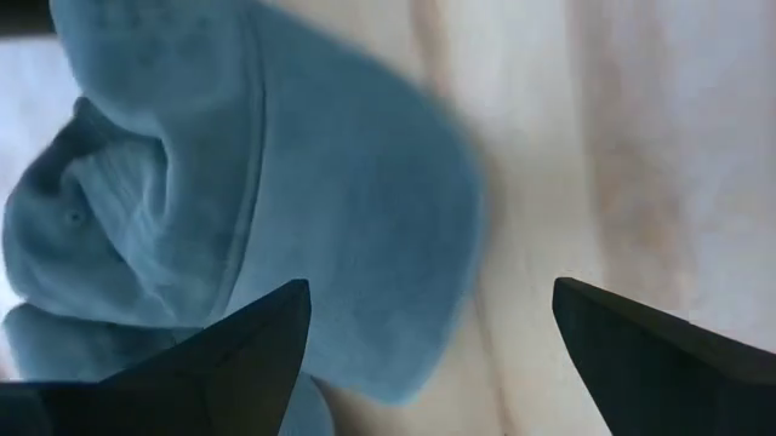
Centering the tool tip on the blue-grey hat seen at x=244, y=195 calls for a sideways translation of 70 mm left.
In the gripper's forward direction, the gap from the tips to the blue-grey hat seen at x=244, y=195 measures 56 mm.
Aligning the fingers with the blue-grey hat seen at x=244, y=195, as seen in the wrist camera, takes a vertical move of 11 mm up.
